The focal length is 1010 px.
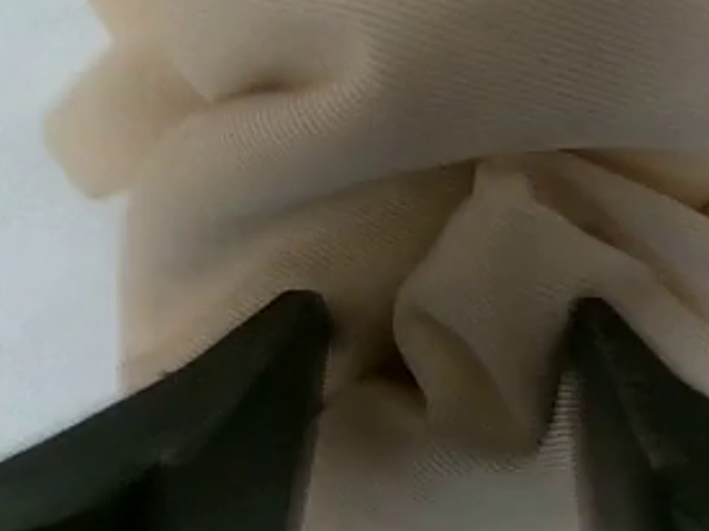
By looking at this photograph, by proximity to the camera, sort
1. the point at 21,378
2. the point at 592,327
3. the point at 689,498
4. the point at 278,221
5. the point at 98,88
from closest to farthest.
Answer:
the point at 689,498 < the point at 592,327 < the point at 278,221 < the point at 98,88 < the point at 21,378

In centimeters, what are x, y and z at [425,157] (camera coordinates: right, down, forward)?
(0.9, -1.4, 13.2)

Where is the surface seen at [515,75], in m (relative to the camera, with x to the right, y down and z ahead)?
(0.020, -0.023, 0.122)

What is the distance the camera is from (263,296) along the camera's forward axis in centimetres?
15.2

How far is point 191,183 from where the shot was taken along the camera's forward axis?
14.2 centimetres

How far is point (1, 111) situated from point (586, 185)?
101 mm

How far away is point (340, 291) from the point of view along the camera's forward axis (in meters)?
0.15

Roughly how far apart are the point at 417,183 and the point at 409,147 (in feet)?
0.04

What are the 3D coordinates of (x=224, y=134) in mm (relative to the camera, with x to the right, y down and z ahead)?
(-17, -18, 138)

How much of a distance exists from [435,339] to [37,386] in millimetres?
104

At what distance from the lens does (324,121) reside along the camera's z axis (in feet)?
0.42

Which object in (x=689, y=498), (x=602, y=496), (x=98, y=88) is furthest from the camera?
(x=98, y=88)

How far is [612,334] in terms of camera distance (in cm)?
12.0

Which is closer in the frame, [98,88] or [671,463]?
[671,463]

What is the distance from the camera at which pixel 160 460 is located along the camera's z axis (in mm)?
88

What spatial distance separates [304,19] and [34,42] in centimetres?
6.3

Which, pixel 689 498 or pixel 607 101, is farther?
pixel 607 101

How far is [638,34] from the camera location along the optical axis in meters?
0.12

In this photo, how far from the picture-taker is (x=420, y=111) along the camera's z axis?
12.6 centimetres

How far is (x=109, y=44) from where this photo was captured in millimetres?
167

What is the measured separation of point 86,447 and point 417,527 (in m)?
0.08

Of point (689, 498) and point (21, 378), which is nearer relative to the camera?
point (689, 498)

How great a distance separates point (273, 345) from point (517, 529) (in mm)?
71
